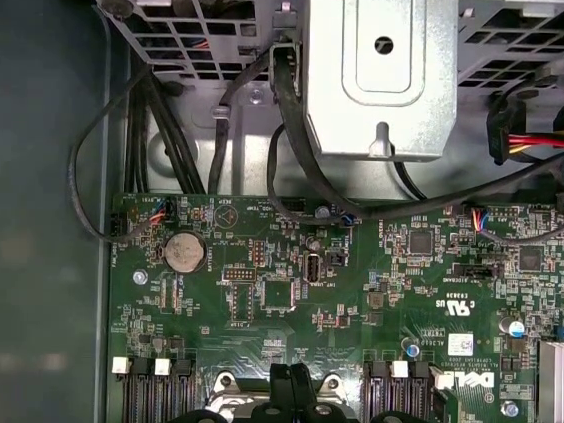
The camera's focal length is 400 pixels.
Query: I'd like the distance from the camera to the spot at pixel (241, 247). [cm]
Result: Somewhere near 20.6 cm.
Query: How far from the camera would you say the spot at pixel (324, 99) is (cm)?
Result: Depth: 12.7 cm.
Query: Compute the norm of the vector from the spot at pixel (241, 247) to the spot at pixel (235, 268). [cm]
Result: The distance is about 1.1 cm.
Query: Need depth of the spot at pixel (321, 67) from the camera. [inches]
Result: Approximately 5.0 in.
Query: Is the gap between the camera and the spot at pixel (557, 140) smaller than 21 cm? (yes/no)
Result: Yes.
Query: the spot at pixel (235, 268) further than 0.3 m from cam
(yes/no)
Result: No.
